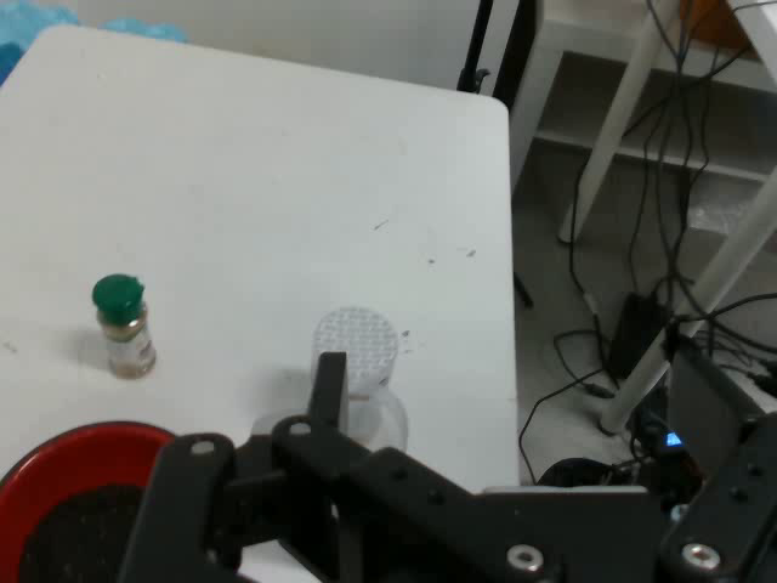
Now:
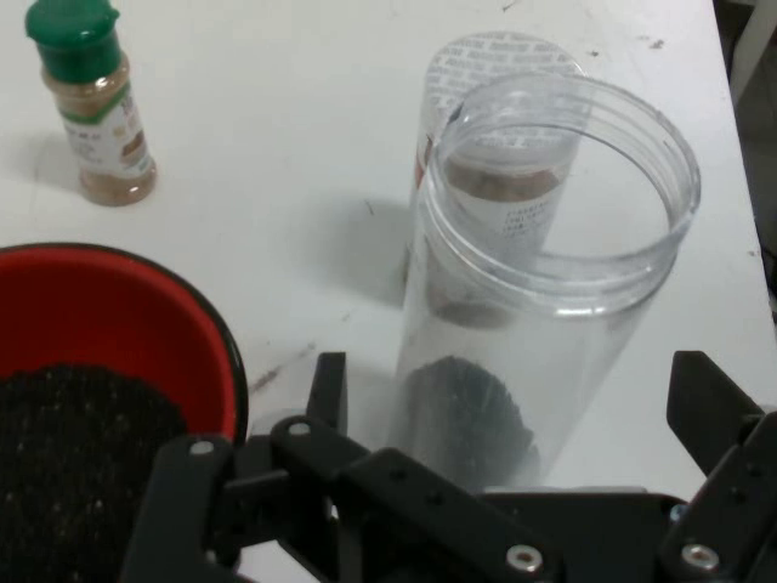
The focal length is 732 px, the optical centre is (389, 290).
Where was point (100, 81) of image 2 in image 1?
[132, 323]
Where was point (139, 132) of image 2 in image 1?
[149, 341]
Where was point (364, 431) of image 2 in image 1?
hidden
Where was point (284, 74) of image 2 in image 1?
[234, 280]
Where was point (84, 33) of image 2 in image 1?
[127, 303]
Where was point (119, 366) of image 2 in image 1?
[144, 486]
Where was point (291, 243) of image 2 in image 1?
[240, 401]
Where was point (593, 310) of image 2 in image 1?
hidden
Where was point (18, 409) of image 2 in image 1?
[93, 515]
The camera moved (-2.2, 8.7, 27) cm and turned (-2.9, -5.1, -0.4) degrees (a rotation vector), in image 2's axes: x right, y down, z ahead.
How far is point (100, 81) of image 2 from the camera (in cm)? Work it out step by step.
In image 1: (132, 323)
Lens distortion: small
Without the rotation = (132, 323) rotated by (2.9, 5.1, 0.4) degrees = (203, 284)
Parallax in y = 284 - 81 = 203 px
Pixels from centre = 284 - 290 = -6 px
Depth = (focal length * move down - pixels from centre * move ahead) / parallax = (732 * 8.7 - (-6) * 27) / 203 = (6368.4 - (-162)) / 203 = 6530.4 / 203 = 32.2 cm
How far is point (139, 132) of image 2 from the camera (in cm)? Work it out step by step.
In image 1: (149, 341)
Lens distortion: small
Without the rotation = (149, 341) rotated by (2.9, 5.1, 0.4) degrees = (220, 302)
Parallax in y = 302 - 132 = 170 px
Pixels from centre = 302 - 290 = 12 px
Depth = (focal length * move down - pixels from centre * move ahead) / parallax = (732 * 8.7 - 12 * 27) / 170 = (6368.4 - 324) / 170 = 6044.4 / 170 = 35.6 cm
